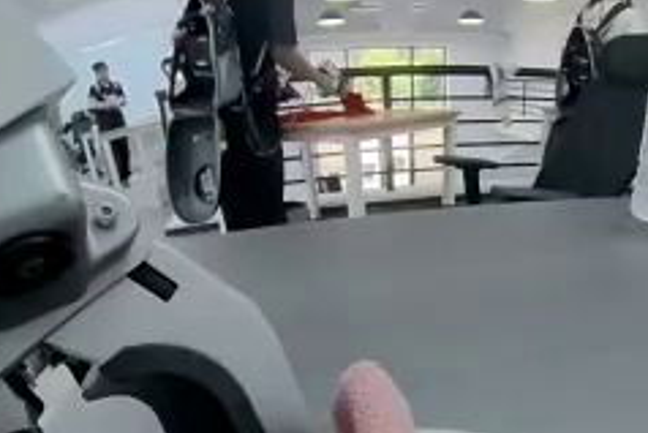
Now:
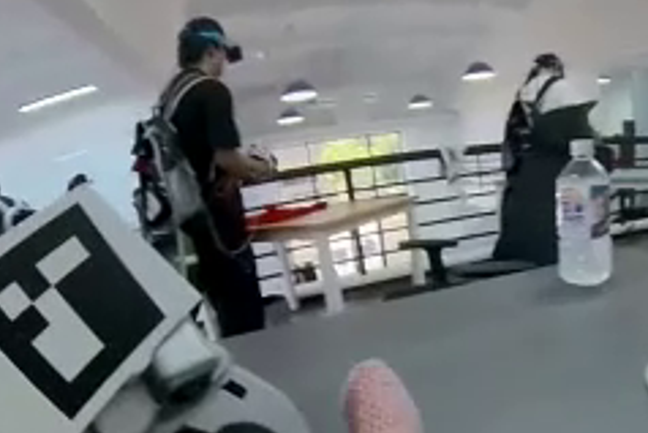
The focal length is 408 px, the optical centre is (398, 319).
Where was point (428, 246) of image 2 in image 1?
[466, 165]
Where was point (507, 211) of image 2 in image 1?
[554, 141]
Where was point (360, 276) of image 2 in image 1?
[386, 191]
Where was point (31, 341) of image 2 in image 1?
moved
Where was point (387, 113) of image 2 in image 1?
[435, 25]
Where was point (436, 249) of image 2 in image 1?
[474, 169]
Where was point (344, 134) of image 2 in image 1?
[386, 43]
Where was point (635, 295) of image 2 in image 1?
out of view
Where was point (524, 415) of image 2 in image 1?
[594, 374]
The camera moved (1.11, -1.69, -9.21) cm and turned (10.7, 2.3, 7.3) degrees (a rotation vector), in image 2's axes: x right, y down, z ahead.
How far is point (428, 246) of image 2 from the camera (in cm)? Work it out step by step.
In image 1: (466, 165)
Lens distortion: too large to triangulate
Estimated depth ≈ 161.7 cm
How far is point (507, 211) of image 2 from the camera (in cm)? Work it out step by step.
In image 1: (554, 141)
Lens distortion: too large to triangulate
Estimated depth ≈ 157.0 cm
